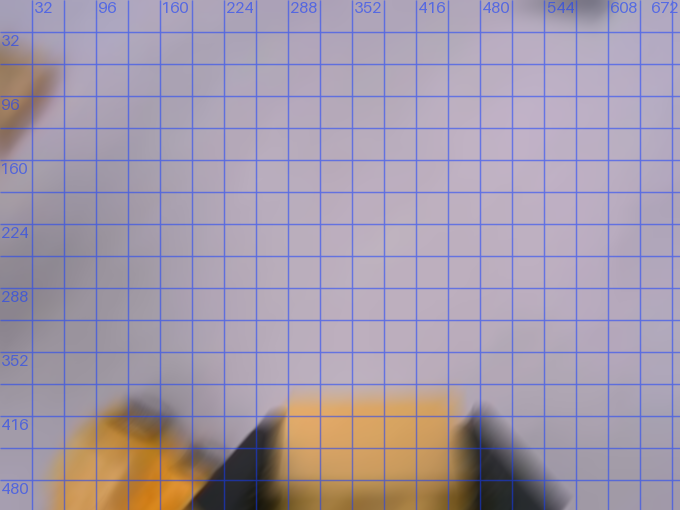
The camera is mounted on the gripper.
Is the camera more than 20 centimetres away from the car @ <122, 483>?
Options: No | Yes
Yes
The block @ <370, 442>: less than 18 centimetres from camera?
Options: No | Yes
Yes
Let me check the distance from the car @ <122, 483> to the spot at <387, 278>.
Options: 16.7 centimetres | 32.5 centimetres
16.7 centimetres
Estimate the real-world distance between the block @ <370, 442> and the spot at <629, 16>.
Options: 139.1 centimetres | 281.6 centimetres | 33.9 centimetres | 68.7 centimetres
33.9 centimetres
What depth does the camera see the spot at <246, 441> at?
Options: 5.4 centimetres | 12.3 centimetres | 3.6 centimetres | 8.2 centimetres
8.2 centimetres
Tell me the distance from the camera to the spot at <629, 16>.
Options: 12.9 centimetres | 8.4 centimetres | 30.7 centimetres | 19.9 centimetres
30.7 centimetres
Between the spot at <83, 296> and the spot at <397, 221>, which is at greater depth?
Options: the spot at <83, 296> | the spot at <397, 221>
the spot at <83, 296>
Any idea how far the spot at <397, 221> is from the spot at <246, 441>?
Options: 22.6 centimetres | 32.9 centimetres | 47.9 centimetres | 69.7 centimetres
22.6 centimetres
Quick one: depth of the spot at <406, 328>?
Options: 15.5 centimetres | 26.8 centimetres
26.8 centimetres
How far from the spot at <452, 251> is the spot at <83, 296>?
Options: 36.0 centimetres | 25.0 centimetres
25.0 centimetres
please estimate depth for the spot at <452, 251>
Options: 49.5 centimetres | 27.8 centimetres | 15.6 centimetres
27.8 centimetres
